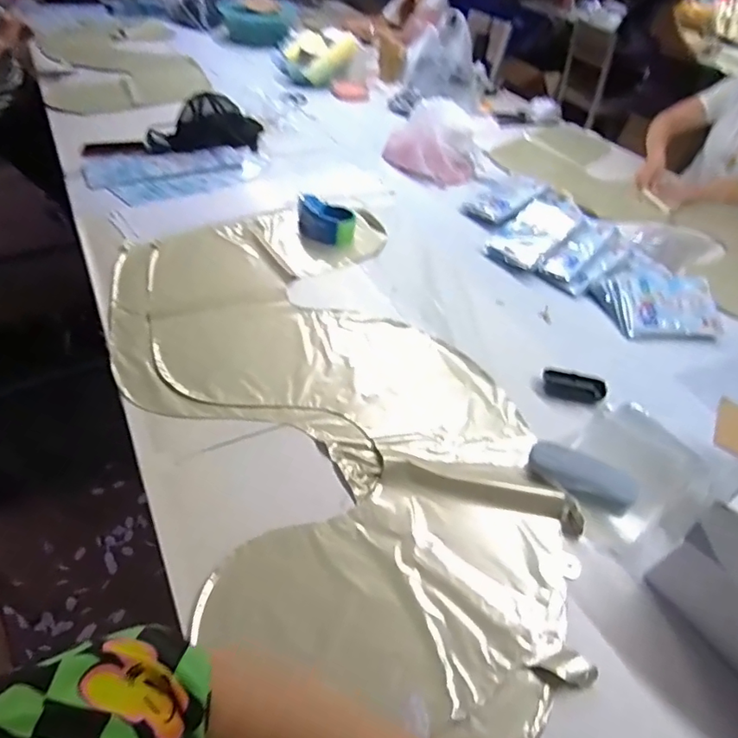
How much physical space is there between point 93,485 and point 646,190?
2045 millimetres

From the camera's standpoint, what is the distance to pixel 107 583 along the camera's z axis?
4.665ft

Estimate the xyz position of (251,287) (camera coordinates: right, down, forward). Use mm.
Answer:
(-254, -176, 1111)

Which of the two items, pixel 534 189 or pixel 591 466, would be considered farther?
pixel 534 189

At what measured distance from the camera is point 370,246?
1.296 metres

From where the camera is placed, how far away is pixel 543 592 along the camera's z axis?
0.671 metres

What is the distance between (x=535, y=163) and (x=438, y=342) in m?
1.358

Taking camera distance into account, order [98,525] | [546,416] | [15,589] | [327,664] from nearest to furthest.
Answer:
[327,664] → [546,416] → [15,589] → [98,525]

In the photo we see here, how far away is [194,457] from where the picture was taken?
77.3 centimetres

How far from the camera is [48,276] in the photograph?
1836 mm

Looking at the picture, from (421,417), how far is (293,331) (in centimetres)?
31.7

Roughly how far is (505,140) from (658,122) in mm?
554

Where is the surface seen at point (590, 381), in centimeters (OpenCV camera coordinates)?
(41.5, 2.3, 96.6)

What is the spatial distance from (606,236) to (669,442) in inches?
24.66

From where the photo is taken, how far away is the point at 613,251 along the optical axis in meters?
1.290

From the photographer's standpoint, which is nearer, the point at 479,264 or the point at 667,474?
the point at 667,474

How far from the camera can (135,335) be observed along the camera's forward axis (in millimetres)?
965

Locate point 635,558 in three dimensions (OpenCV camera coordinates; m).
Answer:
(0.379, 0.270, 0.734)

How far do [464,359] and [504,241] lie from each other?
46.6 centimetres

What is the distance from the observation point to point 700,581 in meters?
0.647

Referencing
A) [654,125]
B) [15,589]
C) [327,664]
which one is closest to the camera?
[327,664]

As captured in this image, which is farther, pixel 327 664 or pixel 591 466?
pixel 591 466

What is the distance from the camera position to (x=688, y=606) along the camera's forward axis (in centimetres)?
66.2
